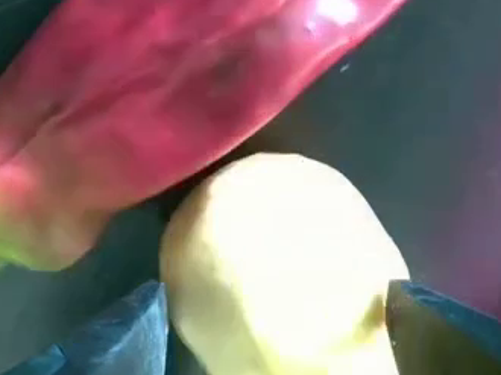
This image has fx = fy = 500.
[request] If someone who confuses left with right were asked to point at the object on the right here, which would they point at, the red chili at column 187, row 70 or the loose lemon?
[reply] The red chili
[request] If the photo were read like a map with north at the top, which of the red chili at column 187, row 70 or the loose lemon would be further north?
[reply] The red chili
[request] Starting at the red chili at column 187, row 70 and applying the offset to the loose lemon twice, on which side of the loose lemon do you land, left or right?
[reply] Right
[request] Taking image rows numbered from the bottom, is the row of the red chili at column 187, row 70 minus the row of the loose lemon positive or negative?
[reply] Positive
